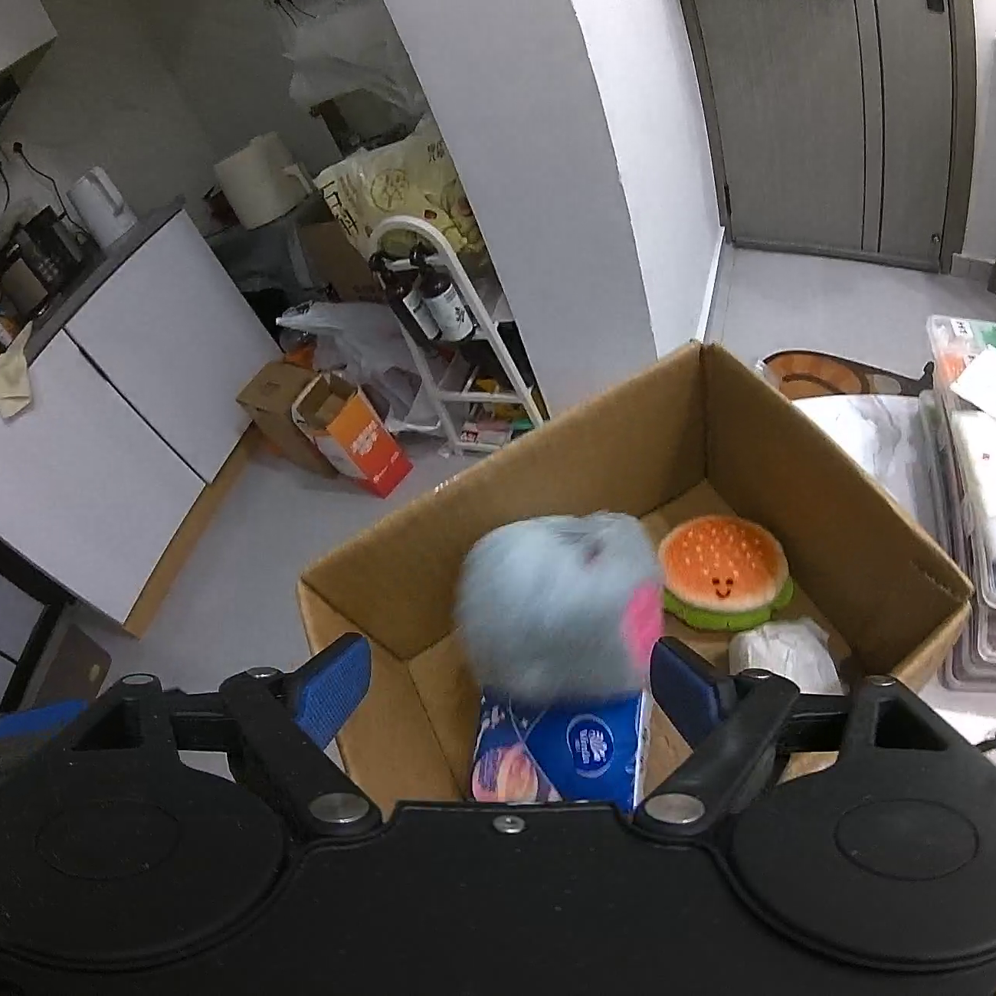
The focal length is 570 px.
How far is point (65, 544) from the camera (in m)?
1.102
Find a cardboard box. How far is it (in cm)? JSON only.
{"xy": [332, 413], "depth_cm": 120.2}
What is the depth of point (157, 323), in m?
1.237
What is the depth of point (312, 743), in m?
0.071
